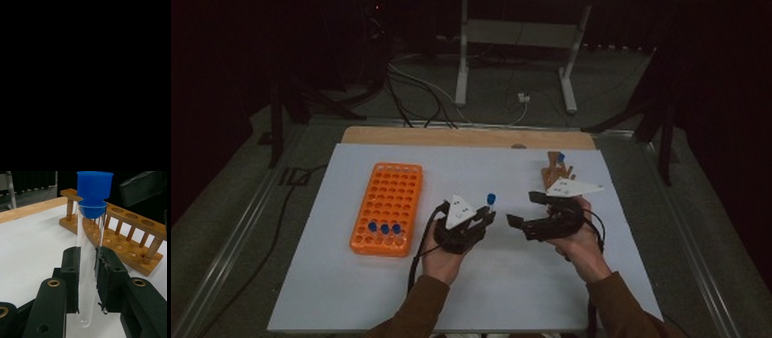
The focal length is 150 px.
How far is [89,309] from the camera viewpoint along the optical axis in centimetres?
10.2

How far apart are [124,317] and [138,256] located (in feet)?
0.804

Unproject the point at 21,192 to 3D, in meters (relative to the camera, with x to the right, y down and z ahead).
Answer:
(-0.898, -0.888, 2.113)

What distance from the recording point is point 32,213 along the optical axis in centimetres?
45.5

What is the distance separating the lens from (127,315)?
0.075 metres

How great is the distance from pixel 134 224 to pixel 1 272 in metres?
0.237

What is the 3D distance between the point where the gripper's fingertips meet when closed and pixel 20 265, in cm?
18.5

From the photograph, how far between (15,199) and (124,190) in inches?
84.52

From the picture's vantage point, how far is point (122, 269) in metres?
0.076

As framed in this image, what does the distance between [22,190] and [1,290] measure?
7.463 feet

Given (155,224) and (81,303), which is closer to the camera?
(81,303)

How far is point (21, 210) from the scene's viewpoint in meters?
0.460

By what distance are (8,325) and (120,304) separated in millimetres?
54

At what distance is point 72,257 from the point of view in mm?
88

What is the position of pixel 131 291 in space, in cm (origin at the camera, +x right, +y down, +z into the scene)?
(2.1, 1.6, 6.8)

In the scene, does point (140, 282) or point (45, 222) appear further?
point (45, 222)

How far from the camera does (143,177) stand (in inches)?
6.12

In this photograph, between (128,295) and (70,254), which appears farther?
(70,254)

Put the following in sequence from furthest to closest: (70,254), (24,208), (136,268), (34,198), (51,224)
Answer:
1. (34,198)
2. (24,208)
3. (51,224)
4. (136,268)
5. (70,254)

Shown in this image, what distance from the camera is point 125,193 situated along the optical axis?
6.32 inches

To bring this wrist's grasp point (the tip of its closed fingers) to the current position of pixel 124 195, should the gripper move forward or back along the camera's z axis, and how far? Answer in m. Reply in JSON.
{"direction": "forward", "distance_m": 0.048}

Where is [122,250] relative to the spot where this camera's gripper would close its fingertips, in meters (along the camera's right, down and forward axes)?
(0.076, -0.015, 0.197)

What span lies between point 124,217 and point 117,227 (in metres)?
0.075

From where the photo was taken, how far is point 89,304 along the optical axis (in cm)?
9.9

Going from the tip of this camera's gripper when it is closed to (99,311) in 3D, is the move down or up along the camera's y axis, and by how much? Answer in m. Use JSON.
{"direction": "down", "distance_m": 0.073}

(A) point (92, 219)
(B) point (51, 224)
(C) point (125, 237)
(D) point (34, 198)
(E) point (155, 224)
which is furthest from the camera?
(D) point (34, 198)

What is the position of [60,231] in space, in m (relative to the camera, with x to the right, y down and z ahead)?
(-0.055, -0.056, 0.363)
